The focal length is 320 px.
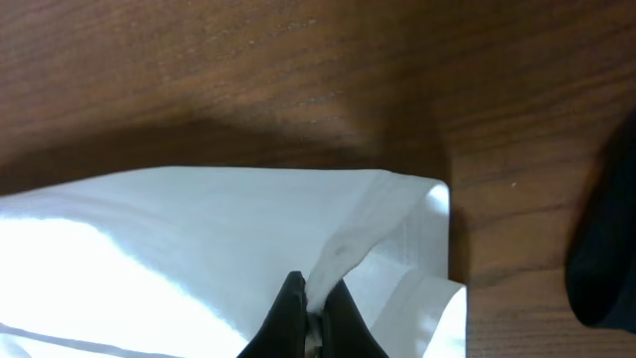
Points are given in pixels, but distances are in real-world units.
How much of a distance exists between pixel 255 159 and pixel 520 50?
0.122 m

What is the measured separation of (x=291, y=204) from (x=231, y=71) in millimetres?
71

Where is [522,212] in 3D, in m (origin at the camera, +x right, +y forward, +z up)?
(0.087, 0.135, -0.015)

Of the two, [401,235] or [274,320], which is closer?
[274,320]

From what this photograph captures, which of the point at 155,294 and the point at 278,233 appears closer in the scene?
the point at 278,233

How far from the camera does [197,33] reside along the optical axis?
156mm

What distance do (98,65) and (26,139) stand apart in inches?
2.94

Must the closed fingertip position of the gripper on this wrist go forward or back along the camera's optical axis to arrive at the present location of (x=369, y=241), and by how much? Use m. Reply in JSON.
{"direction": "forward", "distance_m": 0.048}

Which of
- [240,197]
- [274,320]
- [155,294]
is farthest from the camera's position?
[155,294]

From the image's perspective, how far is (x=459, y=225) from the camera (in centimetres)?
14.2

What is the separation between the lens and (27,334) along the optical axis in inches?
8.81

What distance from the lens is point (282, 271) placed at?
0.167 metres

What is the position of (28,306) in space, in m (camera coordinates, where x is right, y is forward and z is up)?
(-0.196, 0.218, -0.088)

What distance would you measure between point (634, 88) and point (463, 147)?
2.39 inches

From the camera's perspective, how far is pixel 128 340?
0.670ft

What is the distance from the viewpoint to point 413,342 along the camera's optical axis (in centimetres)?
15.0

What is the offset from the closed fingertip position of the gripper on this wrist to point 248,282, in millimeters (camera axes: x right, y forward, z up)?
(-35, 79, -22)

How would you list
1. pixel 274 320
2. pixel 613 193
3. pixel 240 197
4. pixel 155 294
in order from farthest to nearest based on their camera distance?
1. pixel 155 294
2. pixel 240 197
3. pixel 613 193
4. pixel 274 320

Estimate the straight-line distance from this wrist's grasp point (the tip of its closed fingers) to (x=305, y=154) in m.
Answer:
0.075

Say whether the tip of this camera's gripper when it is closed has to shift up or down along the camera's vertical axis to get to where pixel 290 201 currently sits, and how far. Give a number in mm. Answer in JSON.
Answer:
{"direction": "up", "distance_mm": 23}

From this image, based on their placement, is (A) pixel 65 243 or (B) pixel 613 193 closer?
(B) pixel 613 193

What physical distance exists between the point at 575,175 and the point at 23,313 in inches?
13.11

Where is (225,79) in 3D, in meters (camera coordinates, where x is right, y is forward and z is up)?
(-0.044, 0.156, 0.048)

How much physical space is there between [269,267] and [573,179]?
5.57 inches

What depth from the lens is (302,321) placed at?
0.071m

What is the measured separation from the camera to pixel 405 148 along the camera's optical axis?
14.2 cm

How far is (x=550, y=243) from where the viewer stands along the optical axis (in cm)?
13.4
